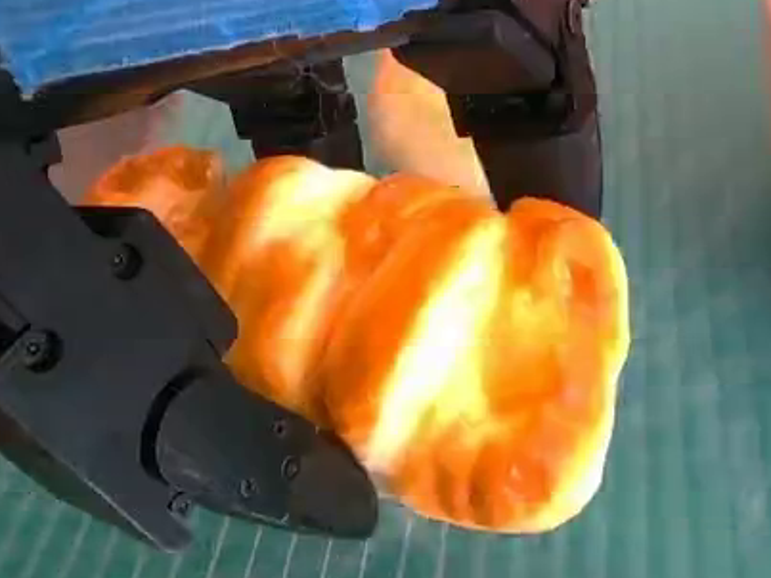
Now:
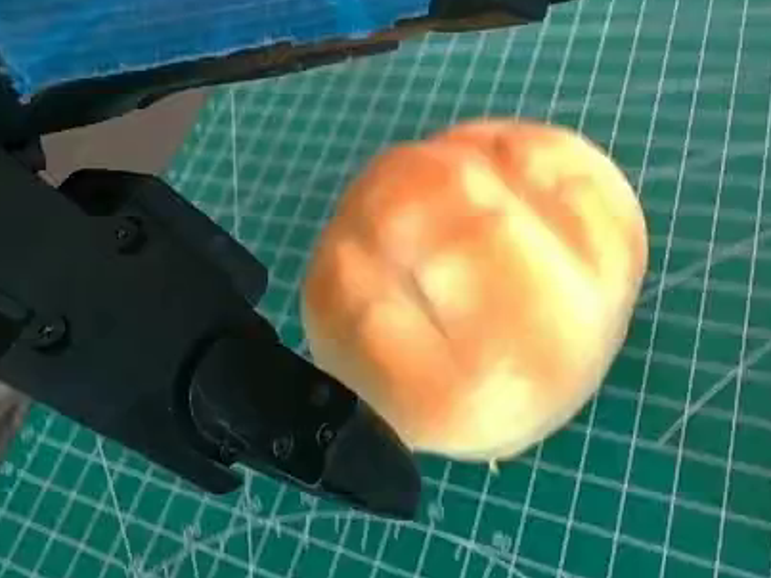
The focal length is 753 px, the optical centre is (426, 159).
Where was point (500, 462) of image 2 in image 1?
hidden
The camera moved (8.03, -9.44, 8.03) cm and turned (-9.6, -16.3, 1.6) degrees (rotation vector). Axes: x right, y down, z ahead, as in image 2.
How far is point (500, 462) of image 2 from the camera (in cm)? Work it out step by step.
Same point in image 1: hidden, so can't triangulate
Depth ≈ 16.8 cm
